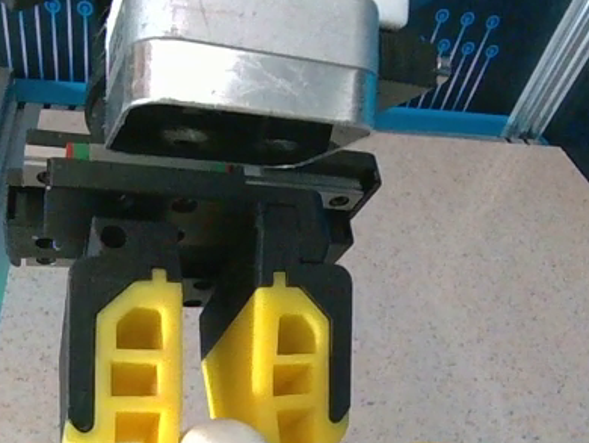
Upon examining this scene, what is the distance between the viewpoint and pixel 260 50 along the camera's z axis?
9.1 cm

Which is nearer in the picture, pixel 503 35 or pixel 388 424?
pixel 388 424

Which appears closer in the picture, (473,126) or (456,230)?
(456,230)

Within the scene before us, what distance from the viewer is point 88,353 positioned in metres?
0.123

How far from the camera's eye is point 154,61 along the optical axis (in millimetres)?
86

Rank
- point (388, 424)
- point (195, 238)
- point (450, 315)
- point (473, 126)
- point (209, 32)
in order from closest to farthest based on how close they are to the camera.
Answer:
1. point (209, 32)
2. point (195, 238)
3. point (388, 424)
4. point (450, 315)
5. point (473, 126)

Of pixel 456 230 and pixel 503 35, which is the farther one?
pixel 503 35

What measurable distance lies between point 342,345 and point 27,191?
0.090 metres

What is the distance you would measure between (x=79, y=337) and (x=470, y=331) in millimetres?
497

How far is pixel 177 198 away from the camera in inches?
5.66

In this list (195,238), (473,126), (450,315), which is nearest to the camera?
(195,238)

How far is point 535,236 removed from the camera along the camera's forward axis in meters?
0.704

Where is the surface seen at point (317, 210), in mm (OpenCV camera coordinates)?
(6, -3, 157)

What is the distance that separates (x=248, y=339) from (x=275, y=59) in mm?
76

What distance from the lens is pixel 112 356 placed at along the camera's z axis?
12.6cm

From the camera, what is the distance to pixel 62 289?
1.617 feet

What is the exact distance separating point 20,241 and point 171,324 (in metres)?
0.053

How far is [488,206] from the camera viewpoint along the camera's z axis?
28.65 inches

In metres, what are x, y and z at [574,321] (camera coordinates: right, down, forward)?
(0.282, 0.101, 0.610)

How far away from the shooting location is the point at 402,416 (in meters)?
0.479

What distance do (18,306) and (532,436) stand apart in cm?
43.9

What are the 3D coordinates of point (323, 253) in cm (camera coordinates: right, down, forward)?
(0.7, 0.8, 15.4)

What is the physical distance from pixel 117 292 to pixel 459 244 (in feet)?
1.890
